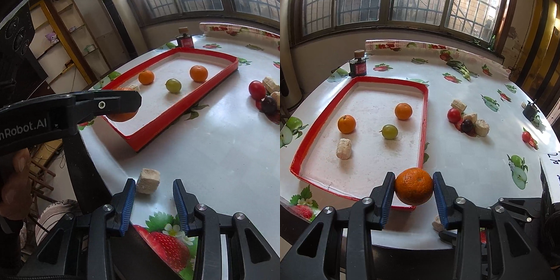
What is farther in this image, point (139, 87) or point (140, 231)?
point (139, 87)

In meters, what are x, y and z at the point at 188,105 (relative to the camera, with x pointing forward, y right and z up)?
(0.171, 0.066, 0.048)

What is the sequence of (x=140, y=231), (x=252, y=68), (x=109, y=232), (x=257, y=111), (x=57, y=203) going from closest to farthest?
(x=109, y=232), (x=140, y=231), (x=257, y=111), (x=252, y=68), (x=57, y=203)

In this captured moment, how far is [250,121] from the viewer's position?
0.432 feet

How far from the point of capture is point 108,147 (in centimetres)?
19.7

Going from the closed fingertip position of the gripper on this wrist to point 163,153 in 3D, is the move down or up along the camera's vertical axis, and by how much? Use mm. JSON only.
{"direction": "up", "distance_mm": 28}

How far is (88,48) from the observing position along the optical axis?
4.953 ft

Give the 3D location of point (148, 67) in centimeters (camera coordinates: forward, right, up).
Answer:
(31.8, 1.8, 19.6)

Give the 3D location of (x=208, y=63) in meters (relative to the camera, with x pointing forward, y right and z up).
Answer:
(0.253, 0.160, 0.190)

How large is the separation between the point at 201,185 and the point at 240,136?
7.9 cm

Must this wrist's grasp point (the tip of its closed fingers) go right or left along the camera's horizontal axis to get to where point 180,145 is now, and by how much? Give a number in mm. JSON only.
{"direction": "right", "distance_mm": 35}

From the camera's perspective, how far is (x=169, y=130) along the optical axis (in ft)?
0.577

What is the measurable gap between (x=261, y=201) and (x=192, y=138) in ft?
0.362

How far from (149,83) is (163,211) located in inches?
9.91

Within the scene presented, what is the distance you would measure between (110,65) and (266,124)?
2.188 metres

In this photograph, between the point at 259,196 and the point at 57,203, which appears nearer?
the point at 259,196

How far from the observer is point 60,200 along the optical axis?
1.189 meters

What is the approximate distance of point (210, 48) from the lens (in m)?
0.333

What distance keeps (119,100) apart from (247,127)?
0.157m

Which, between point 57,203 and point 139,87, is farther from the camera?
point 57,203

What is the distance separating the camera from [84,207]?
0.478ft

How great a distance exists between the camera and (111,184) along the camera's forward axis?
0.158m

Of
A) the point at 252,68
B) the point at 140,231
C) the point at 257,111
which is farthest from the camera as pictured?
the point at 252,68

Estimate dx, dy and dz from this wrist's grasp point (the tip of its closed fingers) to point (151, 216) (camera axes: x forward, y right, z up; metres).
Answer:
(-0.019, -0.005, -0.026)

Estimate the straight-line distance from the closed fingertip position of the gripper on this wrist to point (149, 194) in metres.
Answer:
0.014

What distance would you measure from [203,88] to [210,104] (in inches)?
1.02

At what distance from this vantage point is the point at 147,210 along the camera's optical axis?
115mm
